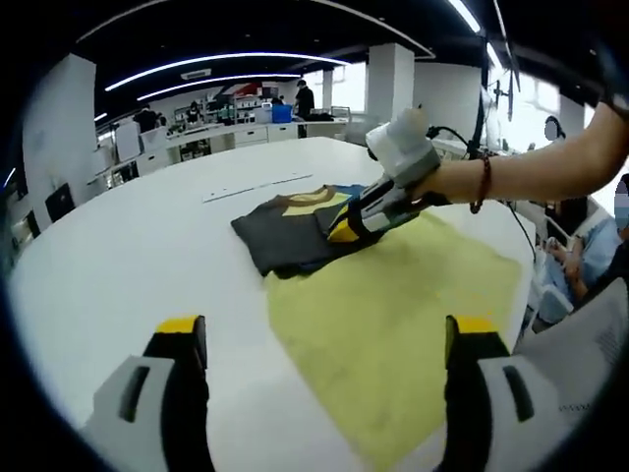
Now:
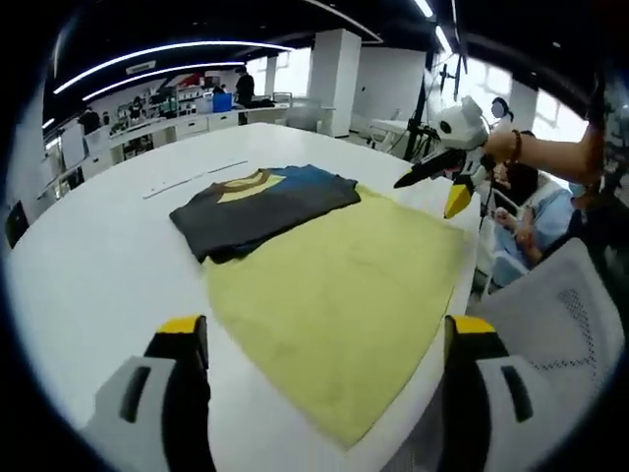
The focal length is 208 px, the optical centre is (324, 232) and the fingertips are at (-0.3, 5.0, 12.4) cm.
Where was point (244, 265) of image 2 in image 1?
[307, 283]
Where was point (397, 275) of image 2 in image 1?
[454, 306]
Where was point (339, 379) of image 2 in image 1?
[385, 406]
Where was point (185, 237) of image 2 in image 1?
[247, 248]
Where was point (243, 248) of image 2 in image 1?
[308, 266]
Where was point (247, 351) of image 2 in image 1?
[302, 374]
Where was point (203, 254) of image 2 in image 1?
[267, 268]
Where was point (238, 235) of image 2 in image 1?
[303, 252]
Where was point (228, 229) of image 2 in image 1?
[293, 245]
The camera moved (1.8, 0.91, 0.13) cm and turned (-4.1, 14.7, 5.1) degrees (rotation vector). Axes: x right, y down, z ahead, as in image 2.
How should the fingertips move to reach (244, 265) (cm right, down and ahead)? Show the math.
Match in image 1: (307, 283)
Lens distortion: too large to triangulate
Depth by eye: about 22.2 cm
Right of the camera: about -9.1 cm
Down from the camera: about 3.7 cm
Offset = (right, down, depth) - fingertips = (-9.1, 3.7, 22.2) - (-0.3, 5.0, 12.4) = (-8.8, -1.3, 9.8) cm
Is that point where the fingertips would close? no
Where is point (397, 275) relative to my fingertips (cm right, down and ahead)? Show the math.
Match in image 1: (454, 306)
Lens distortion: too large to triangulate
Depth by eye: about 23.3 cm
Right of the camera: about 8.7 cm
Down from the camera: about 5.2 cm
Offset = (right, down, depth) - fingertips = (8.7, 5.2, 23.3) - (-0.3, 5.0, 12.4) = (9.0, 0.2, 10.9) cm
Is that point where the fingertips would close? no
